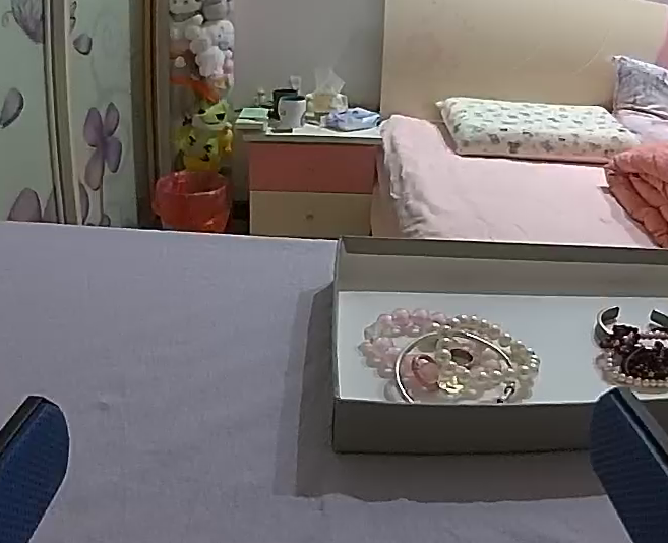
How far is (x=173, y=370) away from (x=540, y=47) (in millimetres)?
2188

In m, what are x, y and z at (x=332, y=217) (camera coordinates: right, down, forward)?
(-0.003, -0.187, 2.154)

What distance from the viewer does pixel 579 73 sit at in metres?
2.192

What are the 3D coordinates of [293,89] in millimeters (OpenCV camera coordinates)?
(-148, -658, 2214)

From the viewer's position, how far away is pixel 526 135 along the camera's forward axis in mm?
1885

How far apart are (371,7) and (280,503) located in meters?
2.189

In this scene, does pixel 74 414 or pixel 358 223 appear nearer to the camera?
pixel 74 414

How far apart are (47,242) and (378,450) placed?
0.370 m

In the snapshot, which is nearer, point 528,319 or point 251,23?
point 528,319

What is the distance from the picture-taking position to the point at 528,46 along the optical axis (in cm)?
216.1

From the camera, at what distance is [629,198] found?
60.74 inches

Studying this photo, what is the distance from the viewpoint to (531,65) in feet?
7.177

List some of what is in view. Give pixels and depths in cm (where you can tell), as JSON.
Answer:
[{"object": "shallow tray", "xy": [575, 430]}, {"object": "cloth-covered table", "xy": [179, 372], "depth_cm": 36.2}]

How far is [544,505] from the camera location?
27.3 cm

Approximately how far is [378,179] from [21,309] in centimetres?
171.7

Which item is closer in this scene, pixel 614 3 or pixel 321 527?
pixel 321 527

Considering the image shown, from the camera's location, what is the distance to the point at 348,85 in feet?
7.515

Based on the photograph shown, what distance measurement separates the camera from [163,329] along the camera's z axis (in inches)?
15.93
